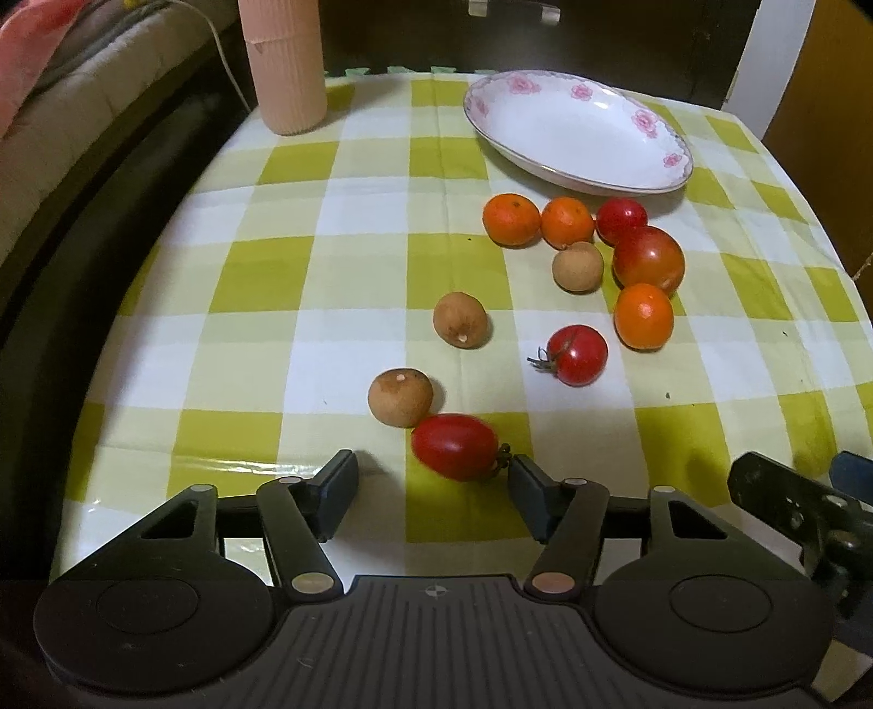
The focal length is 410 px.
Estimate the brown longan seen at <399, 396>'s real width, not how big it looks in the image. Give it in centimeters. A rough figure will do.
Just about 3cm.
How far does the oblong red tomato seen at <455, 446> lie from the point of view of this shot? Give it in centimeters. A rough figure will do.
I'd estimate 15cm.
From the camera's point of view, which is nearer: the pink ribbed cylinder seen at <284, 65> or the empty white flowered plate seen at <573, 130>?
The pink ribbed cylinder is closer.
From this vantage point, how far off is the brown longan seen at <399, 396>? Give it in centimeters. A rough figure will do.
Approximately 16cm.
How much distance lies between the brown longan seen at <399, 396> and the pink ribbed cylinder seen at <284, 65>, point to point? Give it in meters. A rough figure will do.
Estimated: 0.26m.
